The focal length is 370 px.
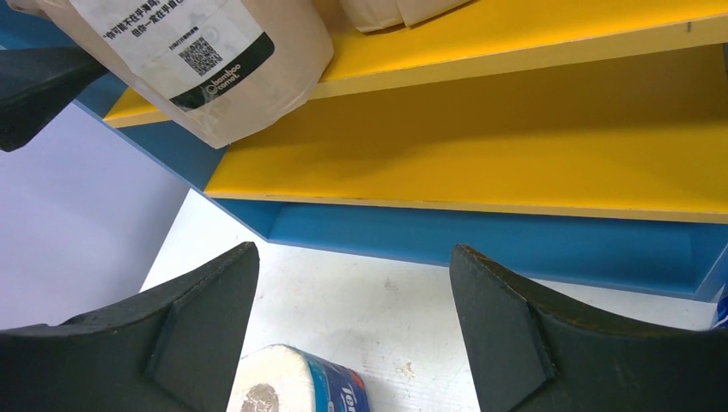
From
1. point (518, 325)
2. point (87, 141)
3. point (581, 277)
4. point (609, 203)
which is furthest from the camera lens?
point (87, 141)

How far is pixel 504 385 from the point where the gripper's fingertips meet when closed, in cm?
7.3

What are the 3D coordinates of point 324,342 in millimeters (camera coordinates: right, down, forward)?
(-43, 161, 439)

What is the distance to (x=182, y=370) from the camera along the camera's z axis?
86mm

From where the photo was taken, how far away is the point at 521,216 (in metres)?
0.40

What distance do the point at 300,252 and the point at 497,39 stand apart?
1.377ft

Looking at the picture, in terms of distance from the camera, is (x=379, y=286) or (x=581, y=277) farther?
(x=379, y=286)

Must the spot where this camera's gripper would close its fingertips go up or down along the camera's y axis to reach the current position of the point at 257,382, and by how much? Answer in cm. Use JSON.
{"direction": "down", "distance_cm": 13.5}

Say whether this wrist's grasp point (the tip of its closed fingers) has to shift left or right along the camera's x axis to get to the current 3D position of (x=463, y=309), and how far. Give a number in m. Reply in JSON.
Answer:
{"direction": "right", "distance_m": 0.040}

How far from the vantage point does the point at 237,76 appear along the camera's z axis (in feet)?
0.65

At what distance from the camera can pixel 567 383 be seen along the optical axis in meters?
0.07

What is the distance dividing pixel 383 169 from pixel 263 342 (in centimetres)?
28.7

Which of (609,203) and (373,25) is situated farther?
(609,203)

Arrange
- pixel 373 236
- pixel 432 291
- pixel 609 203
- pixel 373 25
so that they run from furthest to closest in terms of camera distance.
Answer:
1. pixel 373 236
2. pixel 432 291
3. pixel 609 203
4. pixel 373 25

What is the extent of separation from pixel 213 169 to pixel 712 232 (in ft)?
1.63

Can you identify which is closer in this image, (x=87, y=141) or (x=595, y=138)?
(x=595, y=138)

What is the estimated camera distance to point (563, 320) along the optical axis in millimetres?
73

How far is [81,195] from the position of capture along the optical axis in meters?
0.63

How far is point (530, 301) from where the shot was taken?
0.284ft

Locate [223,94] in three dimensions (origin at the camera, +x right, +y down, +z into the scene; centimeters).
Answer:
(-7.6, -6.1, 20.4)

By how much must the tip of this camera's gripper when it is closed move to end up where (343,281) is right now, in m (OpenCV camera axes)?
(-0.019, 0.078, 0.325)

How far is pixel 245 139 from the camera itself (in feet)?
1.60

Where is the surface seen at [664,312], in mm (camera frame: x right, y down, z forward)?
(255, 90, 309)

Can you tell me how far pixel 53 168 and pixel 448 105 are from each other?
633mm

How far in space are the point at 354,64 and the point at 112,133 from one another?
658 millimetres

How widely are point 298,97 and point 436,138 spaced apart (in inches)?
6.19

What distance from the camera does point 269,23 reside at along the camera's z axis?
0.633ft
